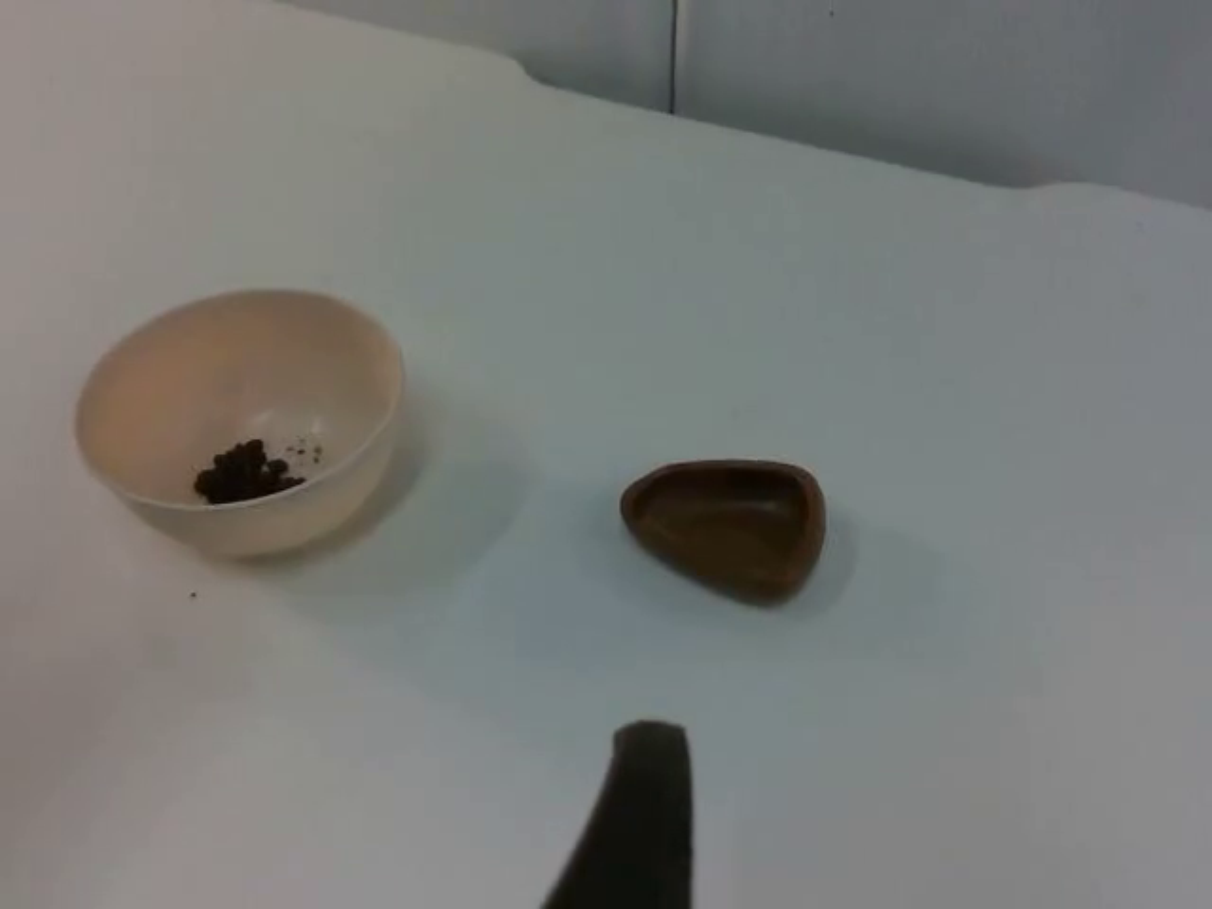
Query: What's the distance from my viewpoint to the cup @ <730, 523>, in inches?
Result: Around 21.3 in
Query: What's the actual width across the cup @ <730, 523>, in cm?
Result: Around 8.8 cm
